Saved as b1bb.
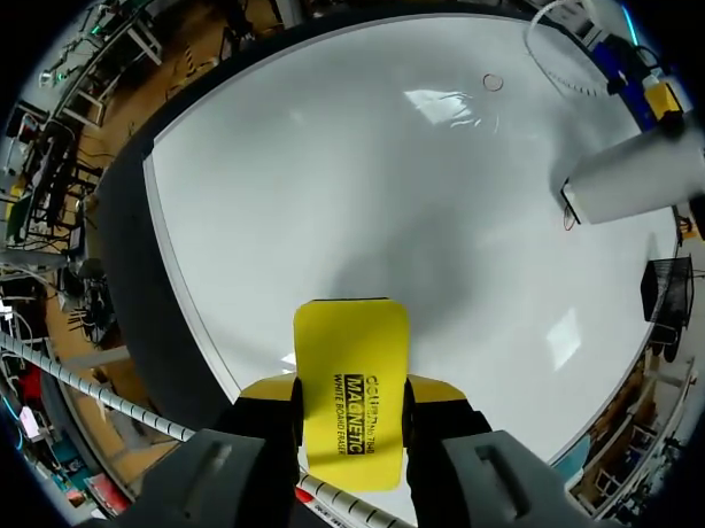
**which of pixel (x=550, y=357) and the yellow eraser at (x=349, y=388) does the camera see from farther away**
Pixel (x=550, y=357).

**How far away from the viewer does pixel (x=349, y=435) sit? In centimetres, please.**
Approximately 8.6 cm.

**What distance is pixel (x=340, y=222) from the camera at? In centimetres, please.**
Approximately 16.9 cm.

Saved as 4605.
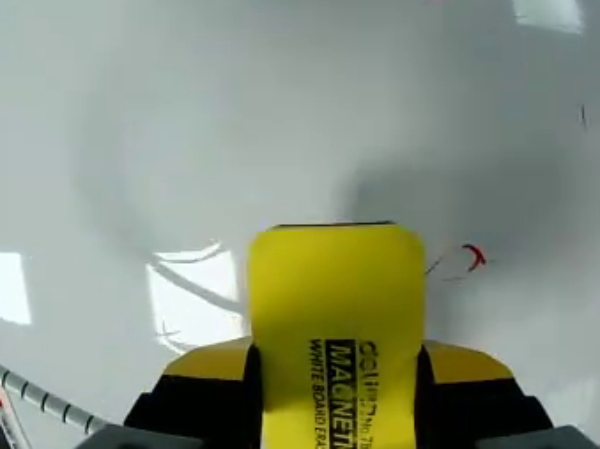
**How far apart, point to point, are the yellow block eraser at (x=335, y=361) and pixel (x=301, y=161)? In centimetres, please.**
Approximately 11.1 cm.

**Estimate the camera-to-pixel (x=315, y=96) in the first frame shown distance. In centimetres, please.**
Approximately 17.9 cm.

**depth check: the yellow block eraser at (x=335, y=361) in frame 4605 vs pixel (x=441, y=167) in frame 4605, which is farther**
Pixel (x=441, y=167) in frame 4605.

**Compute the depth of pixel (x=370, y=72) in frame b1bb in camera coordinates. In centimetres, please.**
Approximately 17.9 cm.

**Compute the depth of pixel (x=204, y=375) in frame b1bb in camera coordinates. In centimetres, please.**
Approximately 16.7 cm.

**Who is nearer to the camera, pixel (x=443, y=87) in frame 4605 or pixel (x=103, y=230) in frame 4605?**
Pixel (x=443, y=87) in frame 4605.

